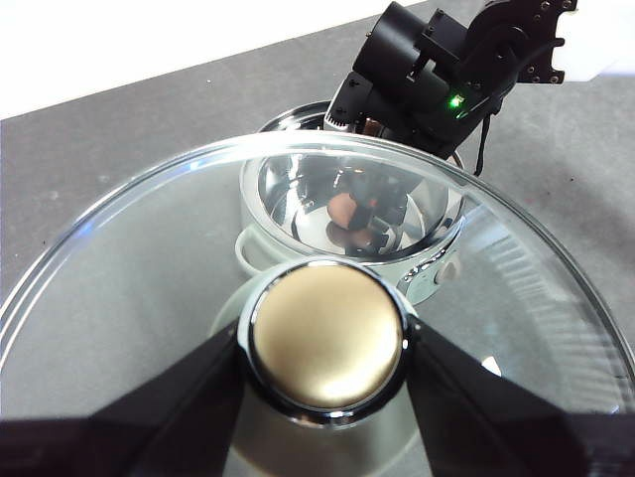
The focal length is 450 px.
Looking through the camera, the point at (189,89) is about 76 cm away.
Of the point at (307,336) and the point at (3,124), the one with the larger depth is the point at (3,124).
The point at (471,352) lies at roughly 49 cm from the camera.
In camera coordinates, the point at (235,47) has a depth of 82 cm.
Looking through the camera, the point at (370,361) is about 10 cm away.
